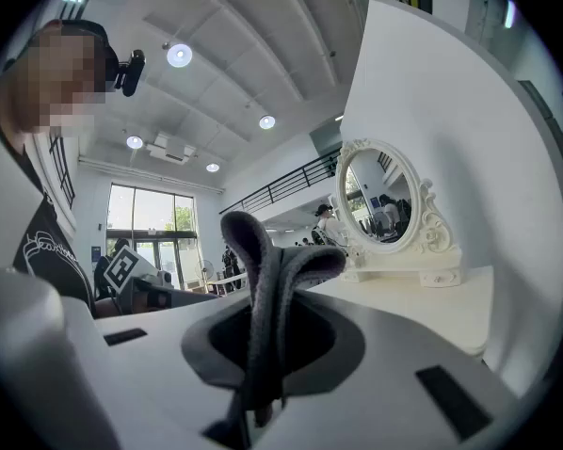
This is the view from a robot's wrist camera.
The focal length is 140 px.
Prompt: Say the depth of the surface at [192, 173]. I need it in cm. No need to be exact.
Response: 532

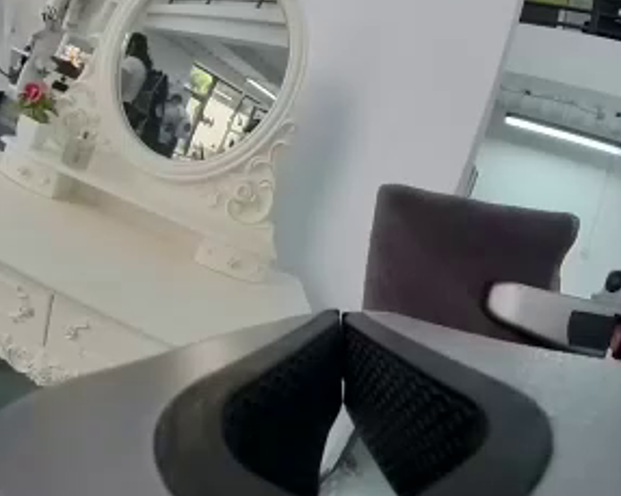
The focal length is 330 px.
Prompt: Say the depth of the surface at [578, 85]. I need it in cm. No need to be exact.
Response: 189

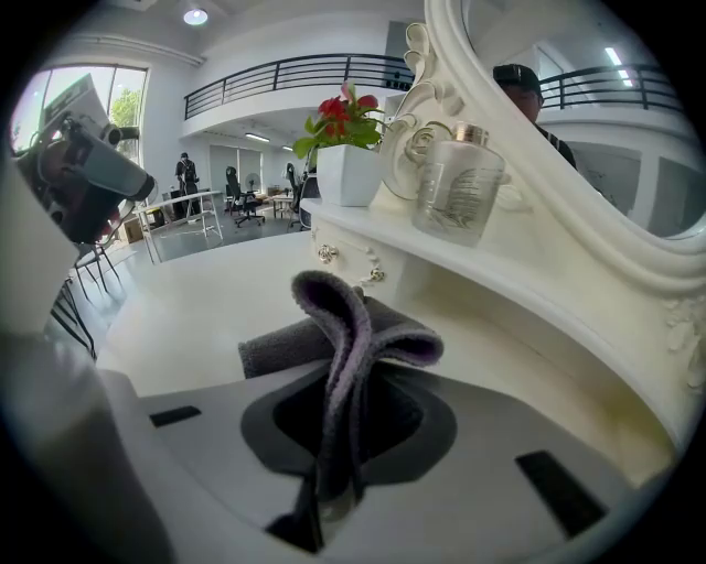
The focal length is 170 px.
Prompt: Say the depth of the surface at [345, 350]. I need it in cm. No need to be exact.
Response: 7

